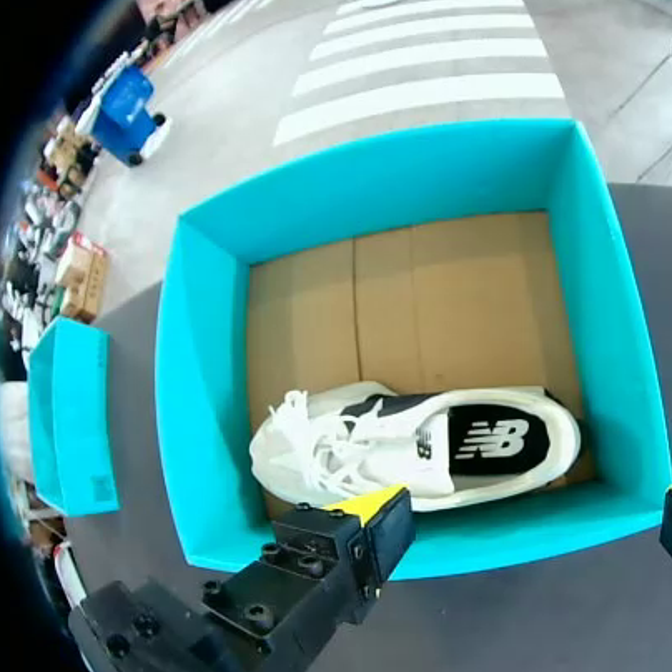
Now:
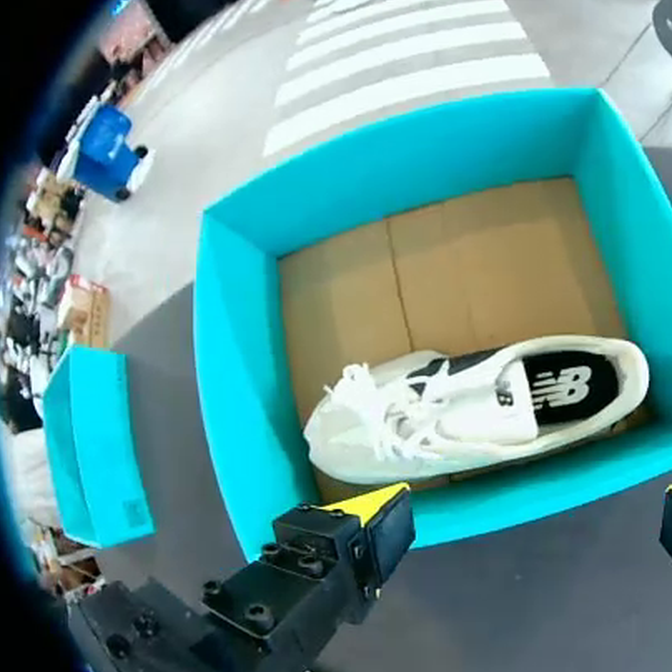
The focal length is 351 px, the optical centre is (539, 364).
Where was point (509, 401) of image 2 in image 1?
[428, 454]
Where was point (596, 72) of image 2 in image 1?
[611, 98]
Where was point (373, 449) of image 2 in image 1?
[303, 477]
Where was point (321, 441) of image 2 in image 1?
[263, 458]
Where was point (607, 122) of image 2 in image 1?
[579, 160]
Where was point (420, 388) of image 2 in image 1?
[350, 425]
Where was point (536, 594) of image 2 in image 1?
[463, 630]
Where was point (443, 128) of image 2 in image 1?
[405, 155]
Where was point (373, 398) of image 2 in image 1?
[305, 428]
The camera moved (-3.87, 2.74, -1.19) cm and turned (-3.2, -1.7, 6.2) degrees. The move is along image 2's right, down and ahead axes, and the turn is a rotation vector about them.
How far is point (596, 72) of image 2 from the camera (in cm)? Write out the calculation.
Match in image 1: (611, 98)
Lens distortion: too large to triangulate
Depth by eye ≈ 135.1 cm
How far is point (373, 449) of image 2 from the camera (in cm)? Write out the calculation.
Match in image 1: (303, 477)
Lens distortion: too large to triangulate
Depth by eye ≈ 23.6 cm
